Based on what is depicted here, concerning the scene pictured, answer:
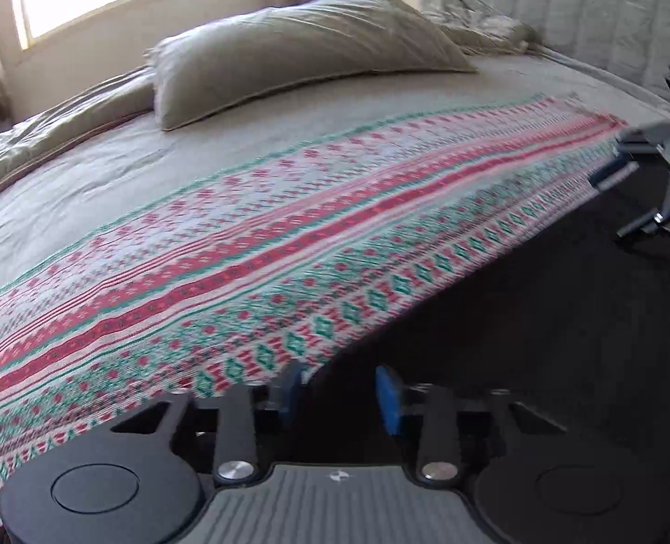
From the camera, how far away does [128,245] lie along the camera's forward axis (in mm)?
250

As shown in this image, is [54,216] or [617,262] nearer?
[617,262]

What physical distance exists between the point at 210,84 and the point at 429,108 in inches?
14.37

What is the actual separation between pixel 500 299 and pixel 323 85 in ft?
1.74

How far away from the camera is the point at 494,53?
89.5cm

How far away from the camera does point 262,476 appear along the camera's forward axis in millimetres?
58

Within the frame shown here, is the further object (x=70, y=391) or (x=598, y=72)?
(x=598, y=72)

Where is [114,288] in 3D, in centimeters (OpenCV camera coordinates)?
(-16.0, 1.0, 21.4)

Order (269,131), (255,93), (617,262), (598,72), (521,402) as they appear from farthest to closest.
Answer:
(598,72) → (255,93) → (269,131) → (617,262) → (521,402)

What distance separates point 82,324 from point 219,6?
2.15 metres

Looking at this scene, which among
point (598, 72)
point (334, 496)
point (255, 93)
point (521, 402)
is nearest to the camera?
point (334, 496)

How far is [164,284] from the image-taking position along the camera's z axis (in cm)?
21.4

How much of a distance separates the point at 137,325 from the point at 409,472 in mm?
190

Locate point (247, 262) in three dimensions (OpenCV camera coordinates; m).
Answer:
(-0.058, -0.007, 0.225)

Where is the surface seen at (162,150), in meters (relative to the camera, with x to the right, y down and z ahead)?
(-0.233, -0.167, 0.406)

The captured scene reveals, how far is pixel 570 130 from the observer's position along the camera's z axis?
1.355 ft

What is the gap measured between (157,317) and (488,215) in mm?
249

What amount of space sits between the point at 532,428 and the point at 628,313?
0.17 meters

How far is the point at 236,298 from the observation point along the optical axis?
0.664 ft

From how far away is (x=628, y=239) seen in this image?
0.714 feet

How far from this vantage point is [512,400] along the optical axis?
84 millimetres

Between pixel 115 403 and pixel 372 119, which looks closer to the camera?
pixel 115 403

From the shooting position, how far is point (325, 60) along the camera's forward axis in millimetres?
558
